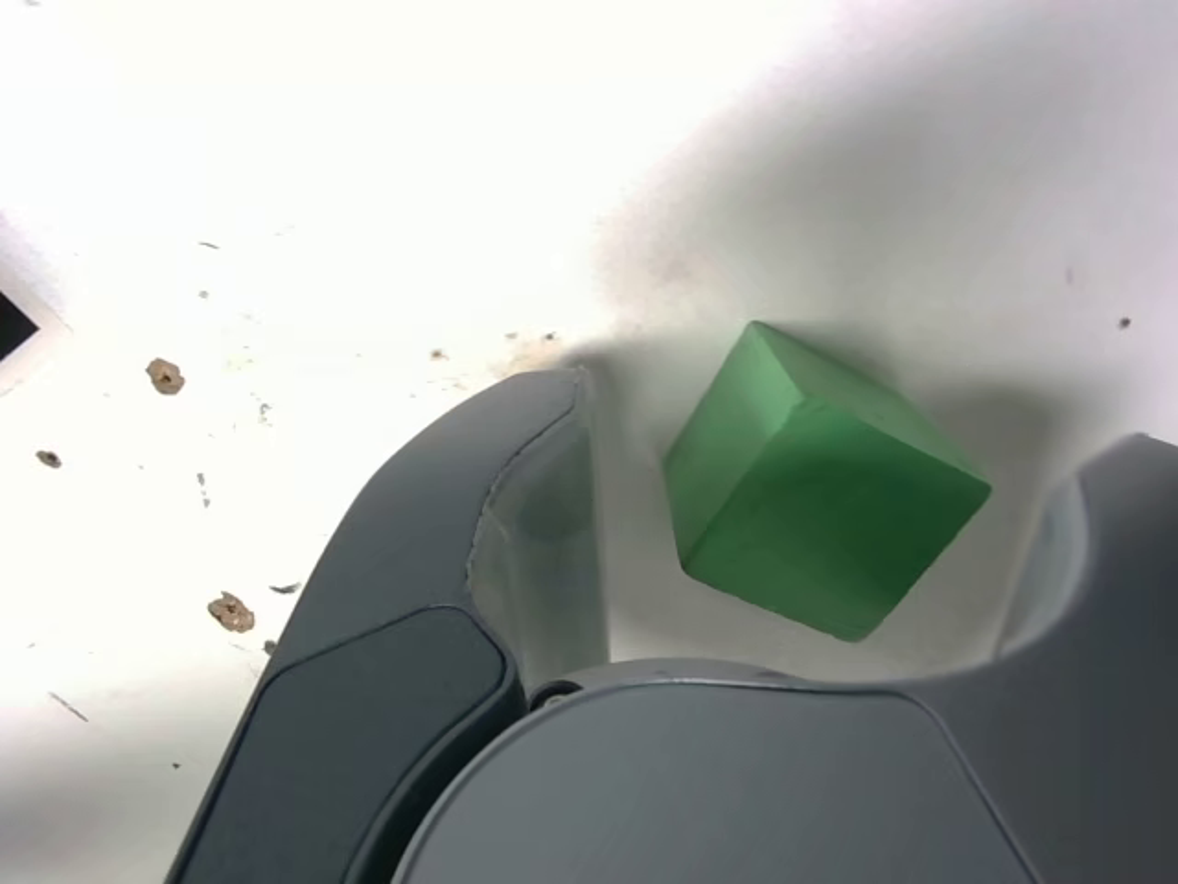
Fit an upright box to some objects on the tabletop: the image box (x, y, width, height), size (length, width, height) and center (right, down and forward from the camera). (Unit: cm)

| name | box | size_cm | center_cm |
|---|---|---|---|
| green cube | [664, 322, 326, 319] | [4.1, 3.9, 4.1] | [4.1, 0.5, 14.0] |

